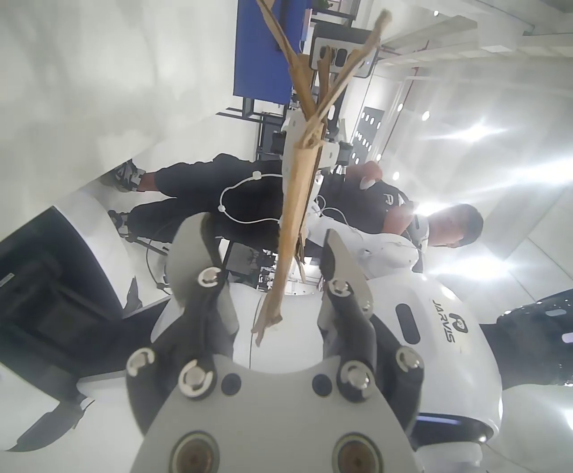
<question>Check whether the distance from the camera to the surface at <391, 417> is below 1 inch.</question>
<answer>Nope</answer>
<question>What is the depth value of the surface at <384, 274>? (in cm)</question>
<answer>54.5 centimetres</answer>
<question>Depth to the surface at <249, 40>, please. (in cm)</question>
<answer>55.8 centimetres</answer>
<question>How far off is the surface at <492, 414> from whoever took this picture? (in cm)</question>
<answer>28.3 centimetres</answer>
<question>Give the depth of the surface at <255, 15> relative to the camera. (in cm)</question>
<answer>52.5 centimetres</answer>
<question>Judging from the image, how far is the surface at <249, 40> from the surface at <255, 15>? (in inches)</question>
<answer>2.3 inches</answer>
